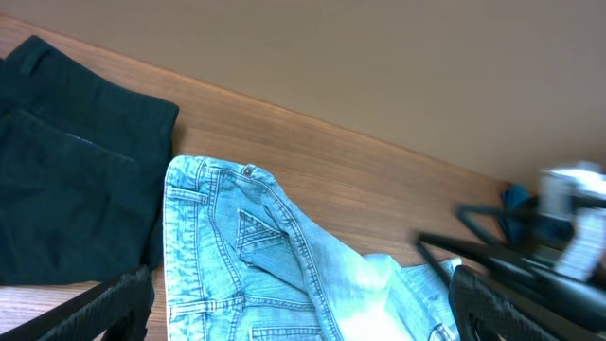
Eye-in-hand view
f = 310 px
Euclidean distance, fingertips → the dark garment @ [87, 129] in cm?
38.9 cm
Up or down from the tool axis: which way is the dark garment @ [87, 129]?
down
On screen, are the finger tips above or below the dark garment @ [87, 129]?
below
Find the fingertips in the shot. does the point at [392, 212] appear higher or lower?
higher
